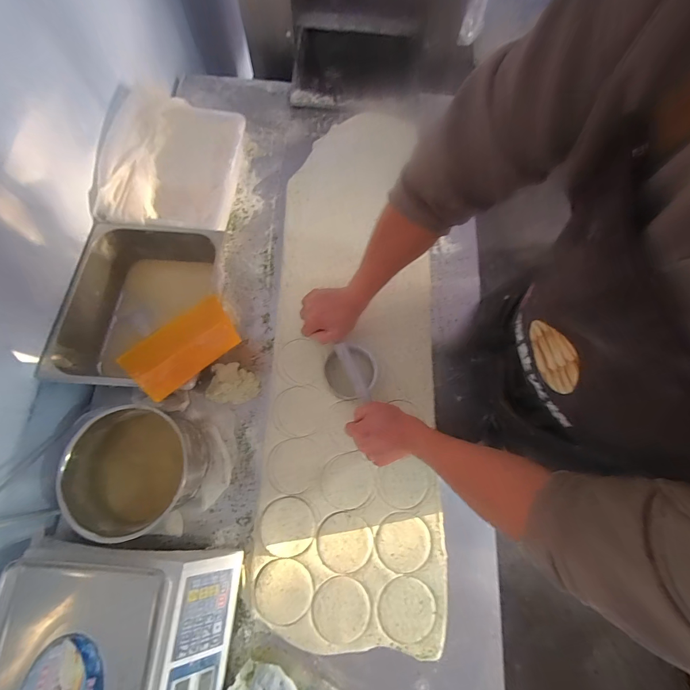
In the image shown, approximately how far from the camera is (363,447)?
54.6 centimetres

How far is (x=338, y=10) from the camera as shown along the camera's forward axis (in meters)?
0.98

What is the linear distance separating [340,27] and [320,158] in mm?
473

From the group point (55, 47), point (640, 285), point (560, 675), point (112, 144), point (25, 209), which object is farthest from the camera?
point (560, 675)

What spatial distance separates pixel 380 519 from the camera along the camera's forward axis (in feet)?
1.95

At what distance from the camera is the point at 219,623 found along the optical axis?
1.727 feet

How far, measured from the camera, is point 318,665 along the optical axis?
1.827 feet

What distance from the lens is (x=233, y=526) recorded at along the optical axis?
0.57 m

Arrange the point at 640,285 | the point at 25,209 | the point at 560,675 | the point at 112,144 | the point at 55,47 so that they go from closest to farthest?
the point at 640,285
the point at 25,209
the point at 112,144
the point at 55,47
the point at 560,675

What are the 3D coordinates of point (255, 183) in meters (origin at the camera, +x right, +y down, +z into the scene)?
(-0.223, -0.402, 0.806)

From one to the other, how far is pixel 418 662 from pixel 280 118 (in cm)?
123.7

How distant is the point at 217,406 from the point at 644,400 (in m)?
0.63

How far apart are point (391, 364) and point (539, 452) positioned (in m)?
0.31

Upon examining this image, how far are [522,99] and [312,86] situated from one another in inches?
32.55

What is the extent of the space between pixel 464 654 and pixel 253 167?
43.64 inches

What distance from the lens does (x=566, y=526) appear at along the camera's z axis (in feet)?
0.88

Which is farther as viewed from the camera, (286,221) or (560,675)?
(560,675)

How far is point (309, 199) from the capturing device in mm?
782

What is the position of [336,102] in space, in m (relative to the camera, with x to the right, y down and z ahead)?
(-0.025, -0.669, 0.890)

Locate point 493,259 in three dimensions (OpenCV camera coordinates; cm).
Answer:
(80.0, -46.3, 174.0)

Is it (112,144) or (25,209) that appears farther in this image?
(112,144)

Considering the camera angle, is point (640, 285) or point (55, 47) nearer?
point (640, 285)

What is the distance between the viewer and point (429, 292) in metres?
0.73
